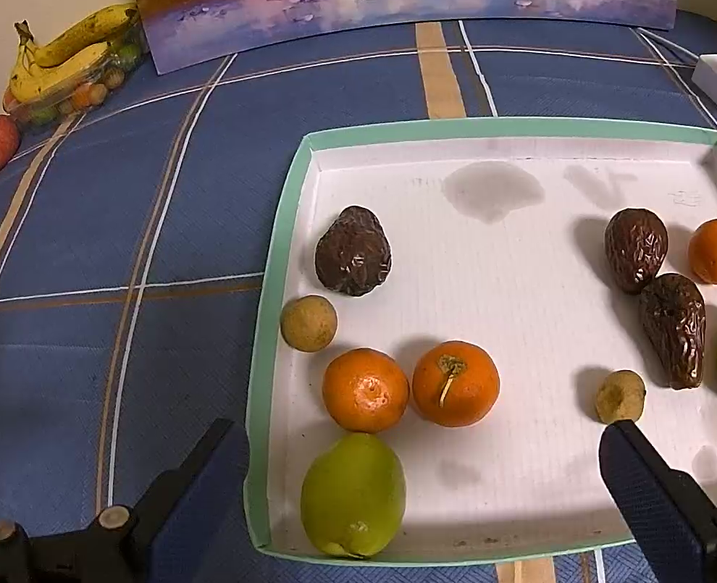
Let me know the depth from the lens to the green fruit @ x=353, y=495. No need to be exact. Maybe 15 cm.
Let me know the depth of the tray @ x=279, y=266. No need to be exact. Maybe 22 cm.
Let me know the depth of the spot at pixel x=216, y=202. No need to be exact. Maybe 29 cm.
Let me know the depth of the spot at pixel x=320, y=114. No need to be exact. Maybe 32 cm.
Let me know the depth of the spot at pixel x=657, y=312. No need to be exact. Maybe 17 cm.
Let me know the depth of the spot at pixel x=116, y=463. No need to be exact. Maybe 21 cm.
